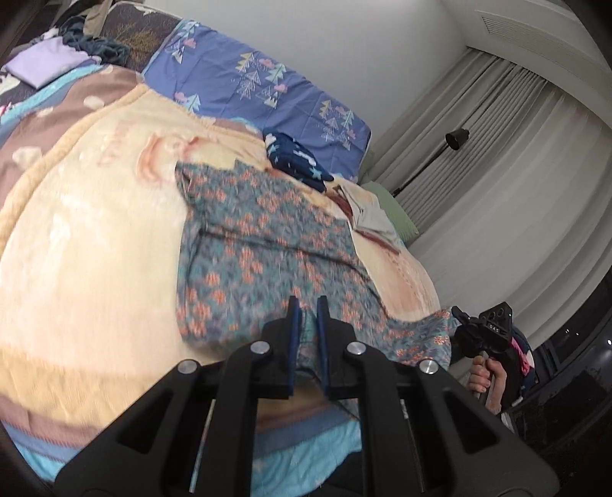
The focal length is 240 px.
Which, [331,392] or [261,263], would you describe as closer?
[331,392]

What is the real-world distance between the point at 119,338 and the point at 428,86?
2.401m

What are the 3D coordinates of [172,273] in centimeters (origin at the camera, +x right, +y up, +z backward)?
(-15.1, -3.4, -23.3)

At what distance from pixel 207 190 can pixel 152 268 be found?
0.595 feet

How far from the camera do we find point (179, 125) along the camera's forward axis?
1.913ft

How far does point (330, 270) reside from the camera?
0.462 meters

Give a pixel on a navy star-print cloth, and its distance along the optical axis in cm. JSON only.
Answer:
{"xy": [295, 160], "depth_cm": 74.7}

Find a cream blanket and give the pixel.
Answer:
(96, 248)

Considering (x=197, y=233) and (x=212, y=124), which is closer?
(x=197, y=233)

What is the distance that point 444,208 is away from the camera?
1.377 metres

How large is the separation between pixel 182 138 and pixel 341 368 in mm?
551

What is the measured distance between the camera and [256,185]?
0.498 m

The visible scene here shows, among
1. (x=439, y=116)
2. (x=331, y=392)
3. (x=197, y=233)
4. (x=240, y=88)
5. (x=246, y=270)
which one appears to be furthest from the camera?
(x=439, y=116)

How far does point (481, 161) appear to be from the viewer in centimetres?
116.6

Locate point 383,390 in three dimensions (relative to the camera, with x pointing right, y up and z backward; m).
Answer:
(0.022, -0.043, -0.055)

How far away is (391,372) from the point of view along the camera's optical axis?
6.3 cm

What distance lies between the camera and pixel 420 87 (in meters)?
1.559

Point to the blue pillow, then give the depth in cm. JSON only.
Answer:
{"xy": [275, 88], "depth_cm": 110.9}

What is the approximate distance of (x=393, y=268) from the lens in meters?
0.676

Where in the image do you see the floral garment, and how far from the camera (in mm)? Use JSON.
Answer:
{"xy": [268, 237], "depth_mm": 391}
